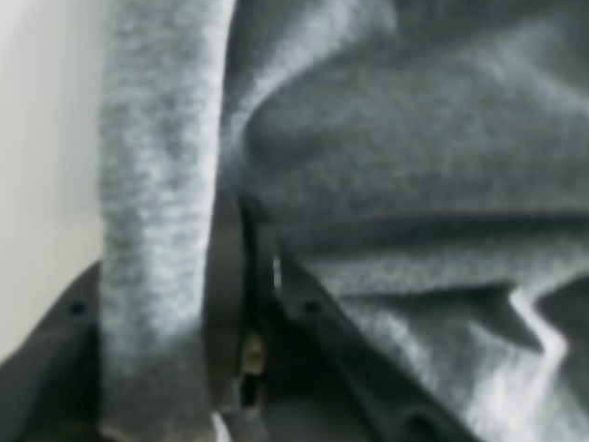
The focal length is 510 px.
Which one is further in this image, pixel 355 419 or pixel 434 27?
pixel 434 27

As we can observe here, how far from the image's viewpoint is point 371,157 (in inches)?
4.62

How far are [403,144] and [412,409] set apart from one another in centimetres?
6.7

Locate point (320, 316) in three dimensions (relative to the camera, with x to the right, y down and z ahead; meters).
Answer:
(0.004, 0.016, 0.084)

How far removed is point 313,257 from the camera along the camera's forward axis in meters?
0.114

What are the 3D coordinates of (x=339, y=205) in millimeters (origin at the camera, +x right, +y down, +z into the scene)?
(9, -3, 115)

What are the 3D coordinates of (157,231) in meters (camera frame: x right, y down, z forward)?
(-0.022, 0.002, 0.079)

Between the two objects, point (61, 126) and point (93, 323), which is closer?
point (93, 323)

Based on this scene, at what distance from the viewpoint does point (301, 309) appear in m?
0.086

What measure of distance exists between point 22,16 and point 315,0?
0.063 metres

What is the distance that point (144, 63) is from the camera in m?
0.081

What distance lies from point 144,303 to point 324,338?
0.029 meters

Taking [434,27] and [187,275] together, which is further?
[434,27]

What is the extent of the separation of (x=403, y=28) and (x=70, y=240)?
0.092m

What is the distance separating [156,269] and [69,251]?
0.038 m

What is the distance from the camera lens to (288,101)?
0.117m

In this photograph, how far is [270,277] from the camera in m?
0.093

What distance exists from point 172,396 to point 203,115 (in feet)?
0.153

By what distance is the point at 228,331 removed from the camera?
0.090 metres

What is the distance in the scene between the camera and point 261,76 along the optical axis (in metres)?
0.112

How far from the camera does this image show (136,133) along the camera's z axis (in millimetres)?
80
